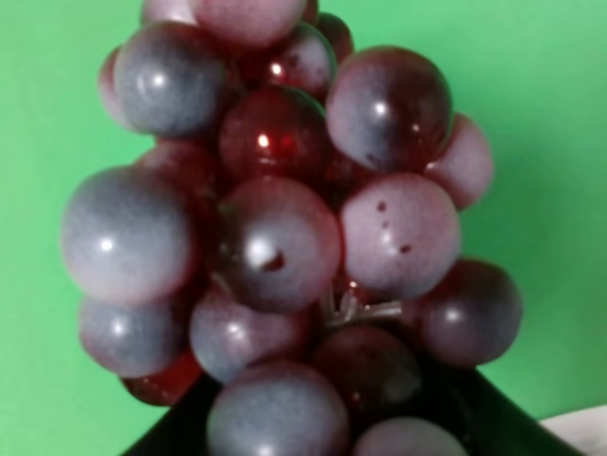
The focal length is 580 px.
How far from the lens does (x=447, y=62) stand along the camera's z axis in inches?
11.38

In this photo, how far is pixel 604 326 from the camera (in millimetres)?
313

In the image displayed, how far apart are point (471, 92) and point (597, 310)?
0.443ft

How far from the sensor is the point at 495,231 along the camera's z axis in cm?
30.2

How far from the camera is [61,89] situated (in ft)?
0.882

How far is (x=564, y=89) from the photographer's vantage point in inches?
11.71

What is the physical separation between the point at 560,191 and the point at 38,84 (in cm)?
26.2

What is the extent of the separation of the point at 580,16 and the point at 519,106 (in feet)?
0.178

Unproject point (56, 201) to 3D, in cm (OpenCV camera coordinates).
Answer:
(-11.6, -1.1, 27.4)

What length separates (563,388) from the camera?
12.38 inches

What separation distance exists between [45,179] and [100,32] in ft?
0.237

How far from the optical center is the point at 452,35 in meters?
0.287

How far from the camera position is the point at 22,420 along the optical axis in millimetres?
280

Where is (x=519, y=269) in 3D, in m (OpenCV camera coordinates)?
(0.114, 0.024, 0.306)

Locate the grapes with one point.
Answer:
(275, 238)
